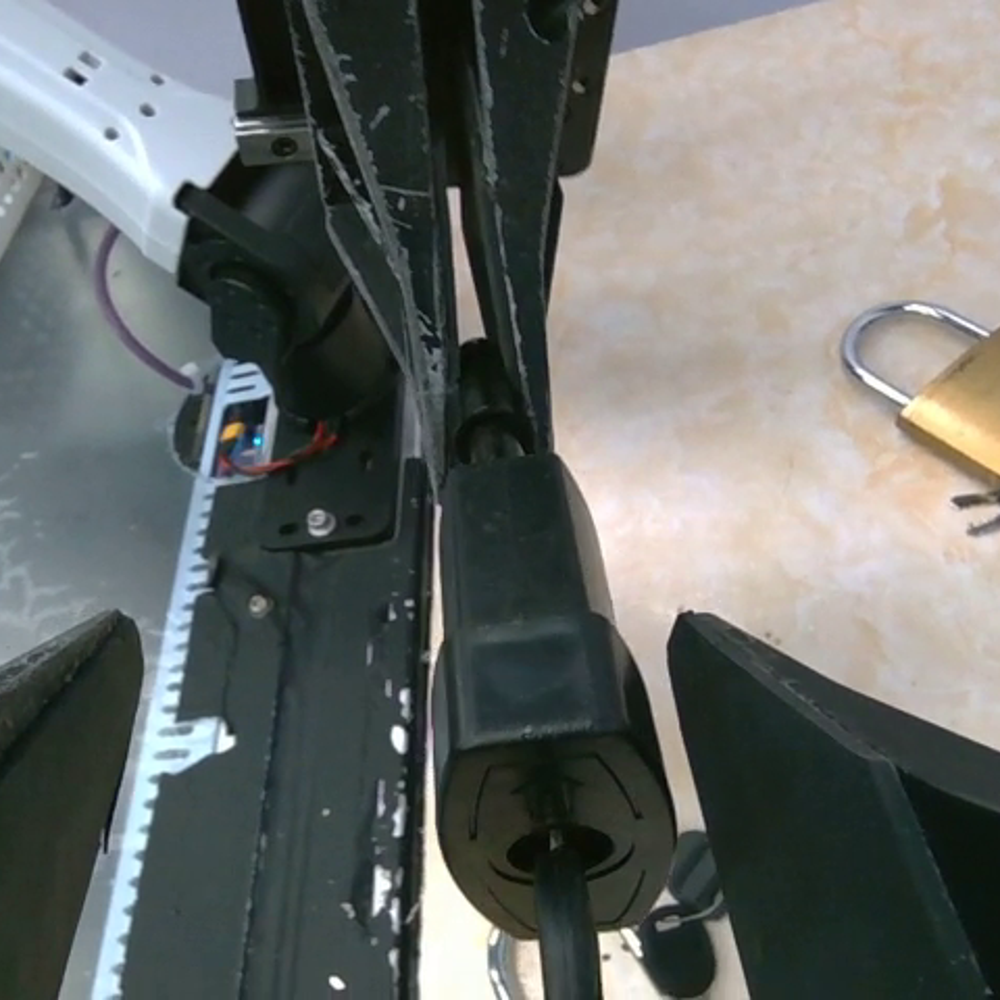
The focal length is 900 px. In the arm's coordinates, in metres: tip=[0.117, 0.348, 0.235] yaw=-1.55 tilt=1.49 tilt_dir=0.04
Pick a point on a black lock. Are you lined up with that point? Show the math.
Black lock: pixel (548, 755)
Spot straight below the gripper: (582, 908)
Gap right in the picture ≈ 0.025 m, ignoring height (the point only appears left of the landing spot because of the viewpoint)
Gap up in the picture ≈ -0.035 m, ignoring height (the point only appears above the landing spot because of the viewpoint)
Picture right, in the arm's axes = (cos(yaw), sin(yaw)) = (cos(-1.55), sin(-1.55)) = (0.021, -1.000)
Picture up, in the arm's axes = (-sin(yaw), cos(yaw)) = (1.000, 0.021)
Move = gap right · picture right + gap up · picture up = 0.025 · (0.021, -1.000) + (-0.035) · (1.000, 0.021) = (-0.034, -0.026) m
Goal = tip + move = (0.117, 0.348) + (-0.034, -0.026) = (0.083, 0.322) m
Length of the move = √((-0.034)² + (-0.026)²) = 0.043 m
Lined up (within 0.02 m)? 0.043 ≥ 0.02, so no
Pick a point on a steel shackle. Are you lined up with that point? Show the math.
Steel shackle: pixel (946, 317)
Spot straight below the gripper: (582, 908)
Gap right in the picture ≈ 0.190 m
Gap up in the picture ≈ 0.236 m
Picture right, in the arm's axes = (cos(yaw), sin(yaw)) = (cos(-1.55), sin(-1.55)) = (0.021, -1.000)
Picture up, in the arm's axes = (-sin(yaw), cos(yaw)) = (1.000, 0.021)
Move = gap right · picture right + gap up · picture up = 0.190 · (0.021, -1.000) + 0.236 · (1.000, 0.021) = (0.240, -0.185) m
Goal = tip + move = (0.117, 0.348) + (0.240, -0.185) = (0.357, 0.163) m
Length of the move = √(0.240² + (-0.185)²) = 0.303 m
Lined up (within 0.02 m)? 0.303 ≥ 0.02, so no
